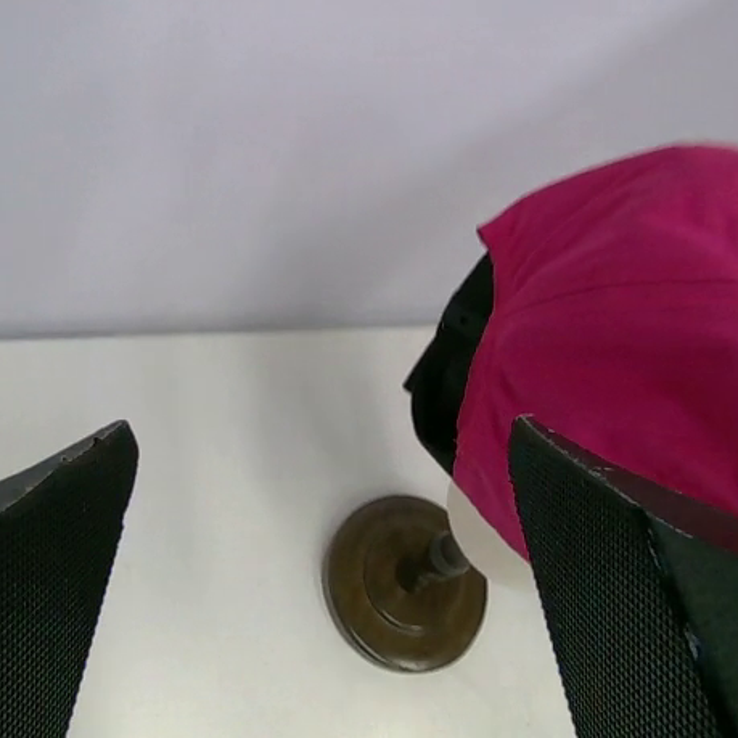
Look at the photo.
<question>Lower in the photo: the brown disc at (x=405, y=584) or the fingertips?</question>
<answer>The brown disc at (x=405, y=584).</answer>
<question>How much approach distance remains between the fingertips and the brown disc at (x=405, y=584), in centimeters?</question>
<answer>~11 cm.</answer>
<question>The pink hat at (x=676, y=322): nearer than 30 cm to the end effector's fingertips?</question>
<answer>Yes.</answer>
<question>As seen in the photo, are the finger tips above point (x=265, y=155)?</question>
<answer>No.</answer>
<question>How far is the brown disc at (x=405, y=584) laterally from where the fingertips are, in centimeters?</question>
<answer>Right: 8 cm.</answer>
